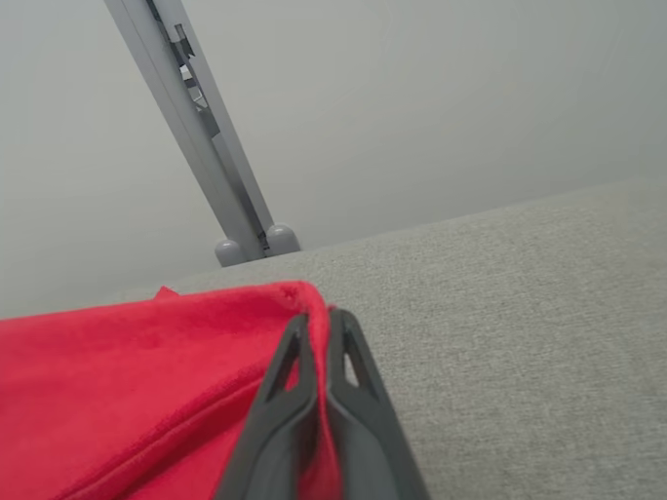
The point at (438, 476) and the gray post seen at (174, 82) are 50.7cm apart.
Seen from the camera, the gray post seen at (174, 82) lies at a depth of 54.3cm.
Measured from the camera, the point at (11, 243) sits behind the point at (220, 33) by 15.0cm.
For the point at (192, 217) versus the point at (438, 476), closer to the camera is the point at (438, 476).
